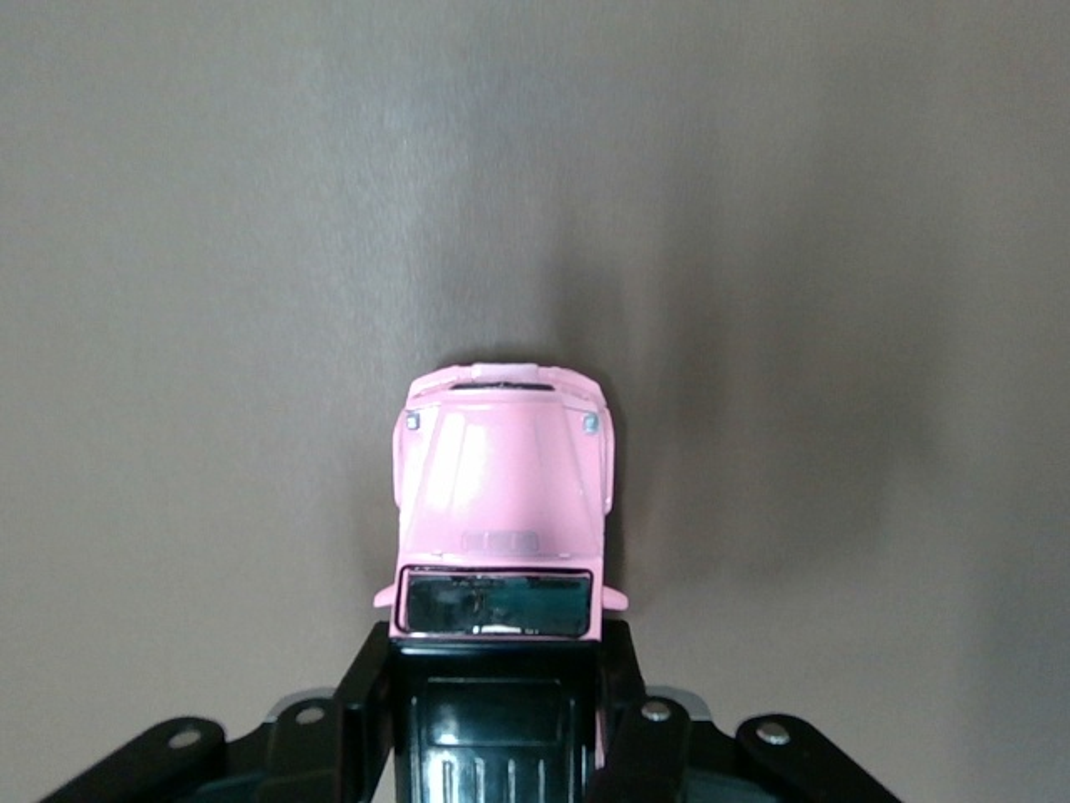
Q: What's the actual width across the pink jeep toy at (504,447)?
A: 1.9 inches
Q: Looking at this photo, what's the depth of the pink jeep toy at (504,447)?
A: 5.6 inches
